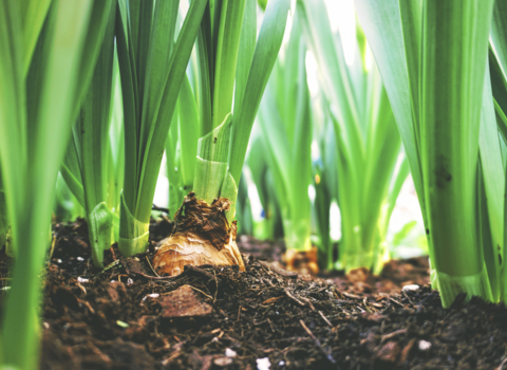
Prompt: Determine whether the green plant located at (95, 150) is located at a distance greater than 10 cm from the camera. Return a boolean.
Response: True

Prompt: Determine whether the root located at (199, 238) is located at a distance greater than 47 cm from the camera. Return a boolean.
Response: False

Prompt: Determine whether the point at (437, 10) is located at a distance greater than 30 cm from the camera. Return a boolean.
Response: False

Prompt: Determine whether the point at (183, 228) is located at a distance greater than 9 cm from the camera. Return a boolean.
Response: True

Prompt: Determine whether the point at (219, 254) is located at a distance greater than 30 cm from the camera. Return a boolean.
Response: False

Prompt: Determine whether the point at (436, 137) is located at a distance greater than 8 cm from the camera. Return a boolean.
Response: True

